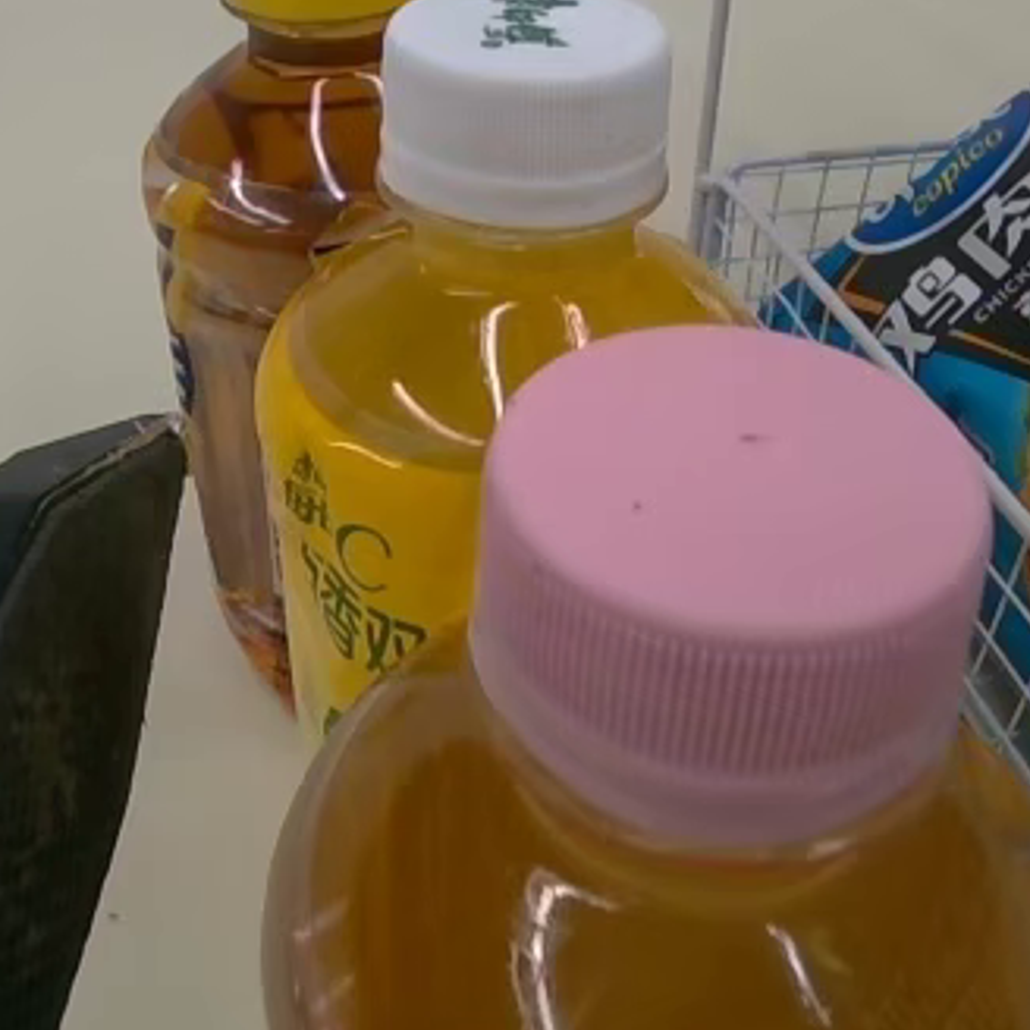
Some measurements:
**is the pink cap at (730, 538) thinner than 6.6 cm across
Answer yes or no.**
yes

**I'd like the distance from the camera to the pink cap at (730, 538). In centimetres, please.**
6.7

